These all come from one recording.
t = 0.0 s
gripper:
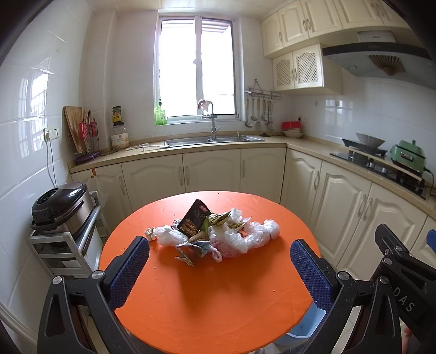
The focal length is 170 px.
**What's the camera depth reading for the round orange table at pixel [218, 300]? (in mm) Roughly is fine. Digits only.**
260

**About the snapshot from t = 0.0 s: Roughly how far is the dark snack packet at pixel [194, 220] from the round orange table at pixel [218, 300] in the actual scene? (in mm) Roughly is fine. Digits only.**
208

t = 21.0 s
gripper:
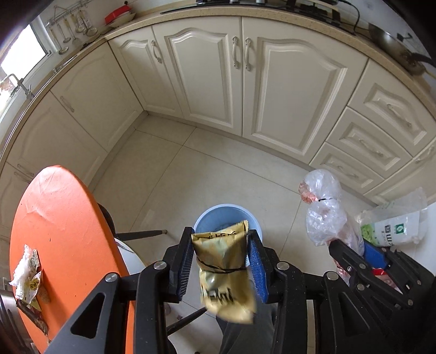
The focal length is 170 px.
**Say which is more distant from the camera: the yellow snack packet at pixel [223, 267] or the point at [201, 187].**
point at [201, 187]

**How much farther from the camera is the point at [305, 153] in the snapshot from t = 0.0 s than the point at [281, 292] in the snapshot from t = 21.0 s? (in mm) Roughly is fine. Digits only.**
1065

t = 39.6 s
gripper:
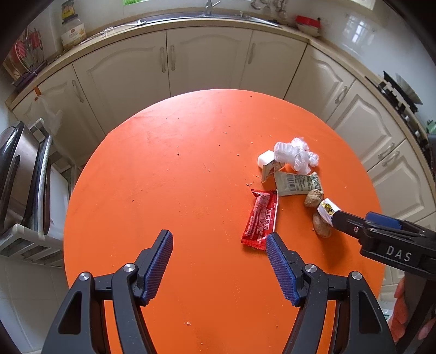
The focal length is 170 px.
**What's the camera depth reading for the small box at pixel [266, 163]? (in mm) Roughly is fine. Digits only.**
226

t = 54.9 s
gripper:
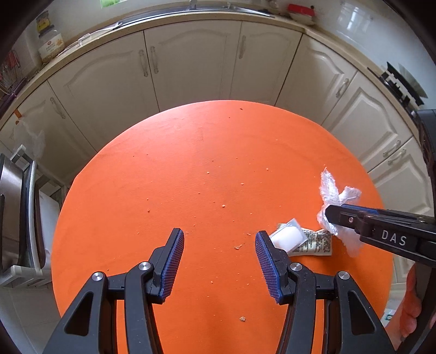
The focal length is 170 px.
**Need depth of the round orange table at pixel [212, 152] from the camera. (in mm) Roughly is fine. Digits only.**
230

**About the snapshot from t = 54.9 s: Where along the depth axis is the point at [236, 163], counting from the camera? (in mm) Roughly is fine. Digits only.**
226

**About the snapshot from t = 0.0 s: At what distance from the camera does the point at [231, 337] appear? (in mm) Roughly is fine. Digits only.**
191

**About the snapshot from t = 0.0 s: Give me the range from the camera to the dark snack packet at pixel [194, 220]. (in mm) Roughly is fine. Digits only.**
419

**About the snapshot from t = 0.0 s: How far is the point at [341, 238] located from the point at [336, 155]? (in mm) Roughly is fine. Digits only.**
563

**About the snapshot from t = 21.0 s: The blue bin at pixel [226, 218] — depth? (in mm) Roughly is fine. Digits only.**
707

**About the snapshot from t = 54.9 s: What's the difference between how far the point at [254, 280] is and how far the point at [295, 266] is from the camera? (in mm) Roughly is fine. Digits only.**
96

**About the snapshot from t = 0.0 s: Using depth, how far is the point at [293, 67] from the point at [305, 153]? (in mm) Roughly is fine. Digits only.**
968

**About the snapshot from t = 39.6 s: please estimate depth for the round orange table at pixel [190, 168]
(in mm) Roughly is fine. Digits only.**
246

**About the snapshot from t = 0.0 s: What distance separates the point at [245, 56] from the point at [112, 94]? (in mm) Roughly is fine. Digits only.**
1425

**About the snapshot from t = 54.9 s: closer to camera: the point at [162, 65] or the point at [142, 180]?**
point at [142, 180]

